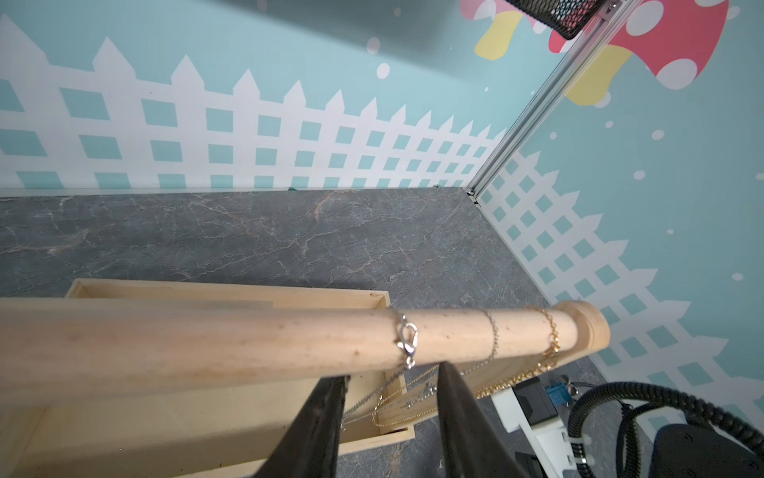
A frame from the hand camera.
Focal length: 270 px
Is the fingertip distance to the stand near column 207, row 347 shorter than 70mm?
Yep.
